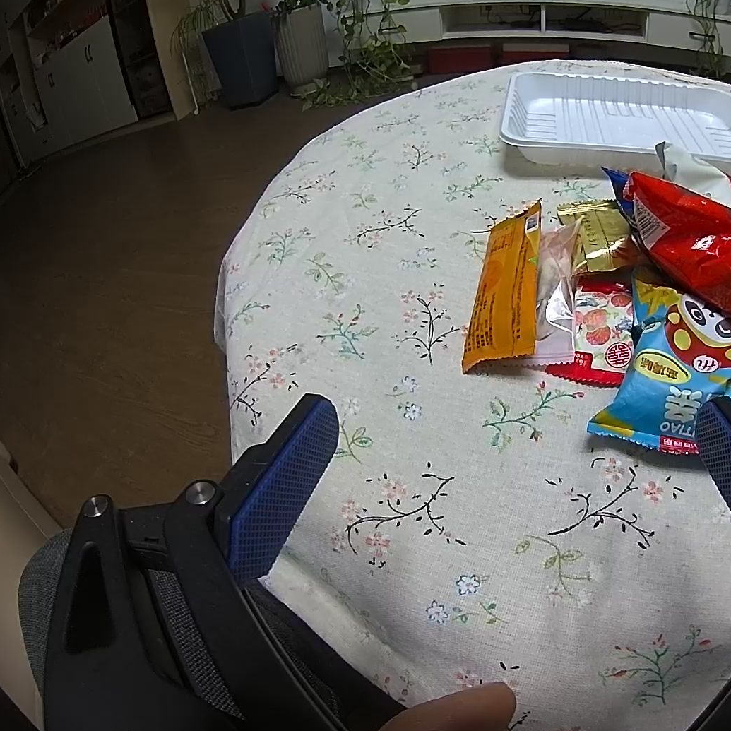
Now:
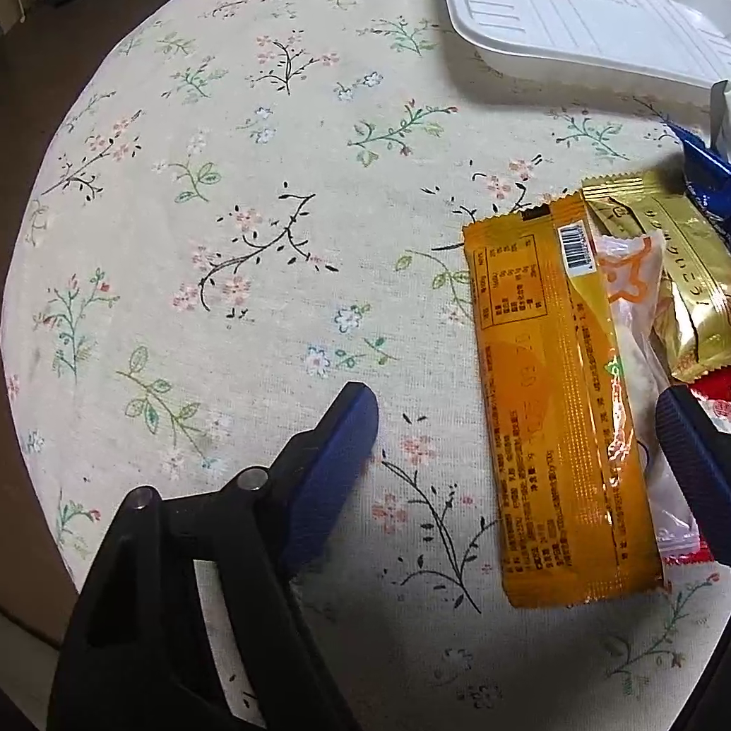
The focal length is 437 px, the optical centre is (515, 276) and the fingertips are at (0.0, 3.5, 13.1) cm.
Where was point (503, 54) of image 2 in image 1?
[527, 148]
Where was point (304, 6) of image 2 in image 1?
[431, 129]
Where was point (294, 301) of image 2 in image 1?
[400, 244]
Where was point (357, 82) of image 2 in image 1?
[453, 167]
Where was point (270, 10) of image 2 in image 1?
[411, 130]
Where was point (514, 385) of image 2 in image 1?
[489, 273]
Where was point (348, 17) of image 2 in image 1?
[455, 136]
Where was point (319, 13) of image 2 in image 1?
[439, 133]
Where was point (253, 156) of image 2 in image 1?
[394, 194]
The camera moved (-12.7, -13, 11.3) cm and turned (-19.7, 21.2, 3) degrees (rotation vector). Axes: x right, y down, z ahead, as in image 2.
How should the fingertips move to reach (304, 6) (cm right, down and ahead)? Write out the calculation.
In image 1: (431, 129)
Lens distortion: too large to triangulate
Estimated depth: about 19.1 cm
Right of the camera: about -12.0 cm
Down from the camera: about -15.3 cm
Offset = (right, down, depth) - fingertips = (-12.0, -15.3, 19.1) - (0.0, 3.5, 13.1) = (-12.0, -18.8, 6.0) cm
Between the fingers? no
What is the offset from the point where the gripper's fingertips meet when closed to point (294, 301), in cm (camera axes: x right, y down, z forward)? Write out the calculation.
In image 1: (400, 244)
Lens distortion: large, but it mostly cancels out here
Corrected for the turn = (400, 244) rotated by (19.7, -21.2, -3) degrees = (165, 69)
Shift in y = 69 - 301 = -232 px
Pixels from centre = 69 - 276 = -207 px
Depth = (focal length * move down - pixels from centre * move ahead) / shift = (437 * (-13) - (-207) * 11.3) / (-232) = (-5681 - (-2339.1)) / (-232) = -3341.9 / (-232) = 14.4 cm
Right of the camera: about -8.0 cm
Down from the camera: about 0.9 cm
Offset = (right, down, depth) - fingertips = (-8.0, 0.9, 14.4) - (0.0, 3.5, 13.1) = (-8.0, -2.6, 1.3) cm
Between the fingers? no
